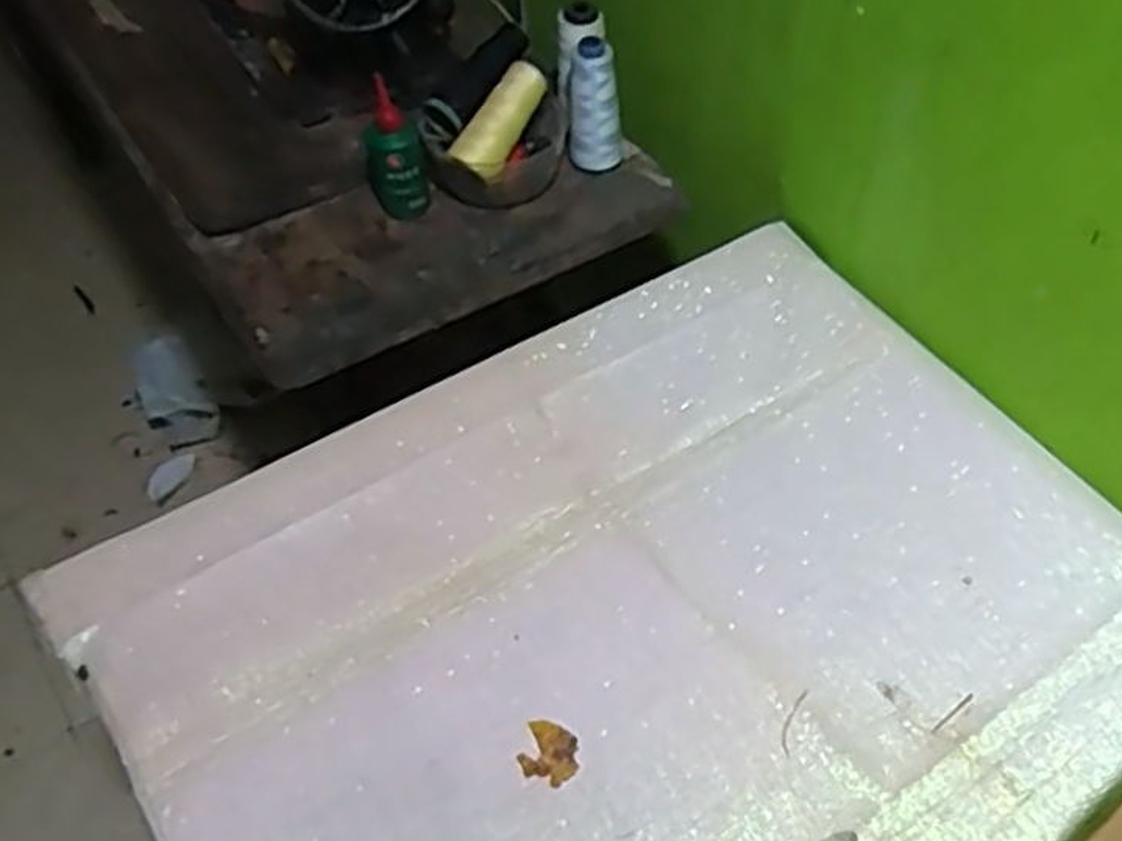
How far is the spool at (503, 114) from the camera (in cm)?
83.9
